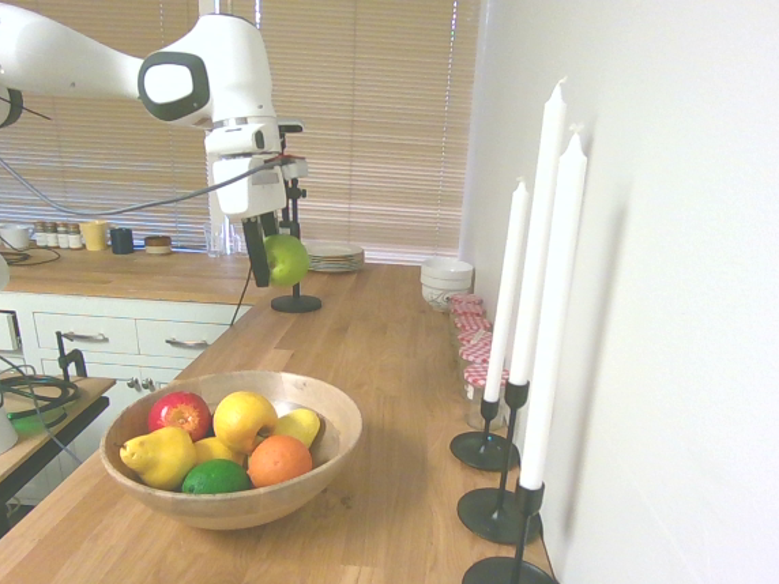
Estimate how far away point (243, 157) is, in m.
0.649
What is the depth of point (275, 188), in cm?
77.8
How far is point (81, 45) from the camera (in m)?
0.752
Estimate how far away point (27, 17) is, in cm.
71.2
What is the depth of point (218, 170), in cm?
64.8
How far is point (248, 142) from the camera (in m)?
0.644
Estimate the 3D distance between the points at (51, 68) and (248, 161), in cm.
34.1
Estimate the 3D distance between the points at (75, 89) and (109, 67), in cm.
6.0
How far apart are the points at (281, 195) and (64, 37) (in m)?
0.358
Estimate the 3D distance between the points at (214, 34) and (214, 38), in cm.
0.5
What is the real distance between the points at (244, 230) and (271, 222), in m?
0.078
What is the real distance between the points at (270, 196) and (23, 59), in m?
0.371
